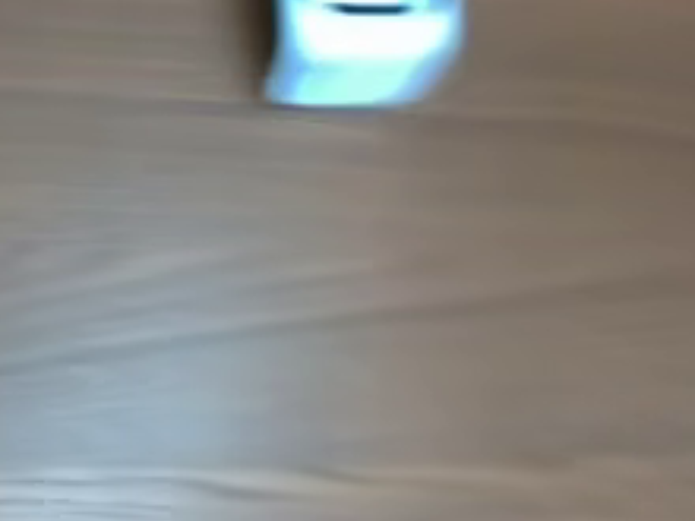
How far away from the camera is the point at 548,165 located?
2.212 ft

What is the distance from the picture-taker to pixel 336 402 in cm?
56.3

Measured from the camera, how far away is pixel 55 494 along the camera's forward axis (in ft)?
1.59

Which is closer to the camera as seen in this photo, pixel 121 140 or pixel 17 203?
pixel 17 203

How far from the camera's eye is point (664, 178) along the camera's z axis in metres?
0.71

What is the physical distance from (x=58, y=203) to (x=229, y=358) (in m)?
0.12

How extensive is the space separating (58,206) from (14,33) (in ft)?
0.35

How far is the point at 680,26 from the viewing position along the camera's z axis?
0.76m

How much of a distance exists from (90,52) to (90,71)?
0.47 inches

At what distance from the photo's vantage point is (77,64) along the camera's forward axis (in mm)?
570

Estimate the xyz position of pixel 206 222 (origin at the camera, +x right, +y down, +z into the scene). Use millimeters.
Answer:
(-80, -21, 569)

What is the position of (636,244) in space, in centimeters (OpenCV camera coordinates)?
(17.5, -0.8, 68.0)

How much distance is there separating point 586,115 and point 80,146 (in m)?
0.33

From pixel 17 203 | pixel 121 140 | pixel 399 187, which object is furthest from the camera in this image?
pixel 399 187

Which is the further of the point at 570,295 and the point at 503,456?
the point at 570,295

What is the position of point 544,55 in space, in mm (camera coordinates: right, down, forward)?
(122, -131, 703)

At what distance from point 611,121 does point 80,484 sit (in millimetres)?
417

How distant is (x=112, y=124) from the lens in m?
0.57

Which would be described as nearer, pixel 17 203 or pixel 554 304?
pixel 17 203

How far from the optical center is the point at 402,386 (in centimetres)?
58.2

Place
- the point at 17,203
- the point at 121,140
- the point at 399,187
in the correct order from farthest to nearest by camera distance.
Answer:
the point at 399,187
the point at 121,140
the point at 17,203

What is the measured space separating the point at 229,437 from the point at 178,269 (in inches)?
3.74

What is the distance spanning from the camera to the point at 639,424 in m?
0.64
